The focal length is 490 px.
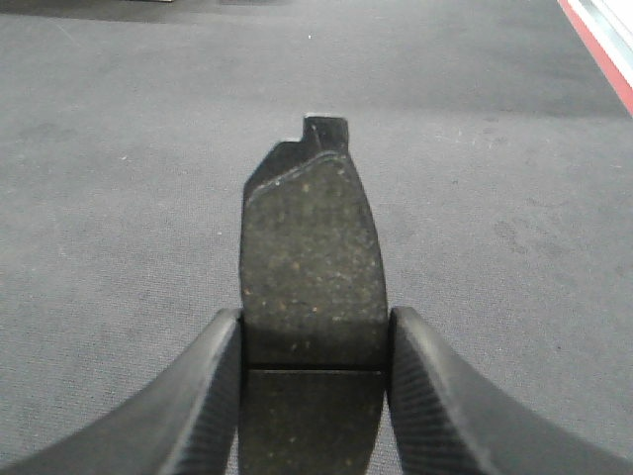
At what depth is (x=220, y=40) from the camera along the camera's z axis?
0.832 meters

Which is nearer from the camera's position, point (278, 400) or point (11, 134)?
point (278, 400)

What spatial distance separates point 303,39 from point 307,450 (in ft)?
2.636

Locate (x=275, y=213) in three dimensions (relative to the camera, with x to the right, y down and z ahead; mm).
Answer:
(-9, -2, 111)

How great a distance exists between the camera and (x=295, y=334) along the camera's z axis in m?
0.112

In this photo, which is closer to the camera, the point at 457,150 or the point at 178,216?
the point at 178,216

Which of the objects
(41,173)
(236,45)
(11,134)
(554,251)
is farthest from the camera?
(236,45)

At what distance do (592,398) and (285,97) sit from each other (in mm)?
506

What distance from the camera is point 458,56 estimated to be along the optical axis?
2.539ft

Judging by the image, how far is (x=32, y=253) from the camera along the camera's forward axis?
0.454 metres

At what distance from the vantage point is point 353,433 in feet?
0.389

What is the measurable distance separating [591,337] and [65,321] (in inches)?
16.29

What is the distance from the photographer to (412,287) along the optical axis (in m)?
0.419

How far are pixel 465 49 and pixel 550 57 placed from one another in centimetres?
12.8

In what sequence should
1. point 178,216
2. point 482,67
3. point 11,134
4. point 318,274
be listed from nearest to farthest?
point 318,274 → point 178,216 → point 11,134 → point 482,67

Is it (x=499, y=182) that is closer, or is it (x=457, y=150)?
(x=499, y=182)

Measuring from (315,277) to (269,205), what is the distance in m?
0.019

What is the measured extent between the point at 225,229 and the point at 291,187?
0.375 m

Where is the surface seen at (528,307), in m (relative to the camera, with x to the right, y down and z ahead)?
(0.173, 0.070, 0.402)

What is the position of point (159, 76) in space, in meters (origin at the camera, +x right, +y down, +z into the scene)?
(-0.232, -0.215, 0.729)

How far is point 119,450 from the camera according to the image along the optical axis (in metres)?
0.062

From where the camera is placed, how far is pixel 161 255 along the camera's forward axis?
450mm

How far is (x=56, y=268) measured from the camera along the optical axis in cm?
43.9
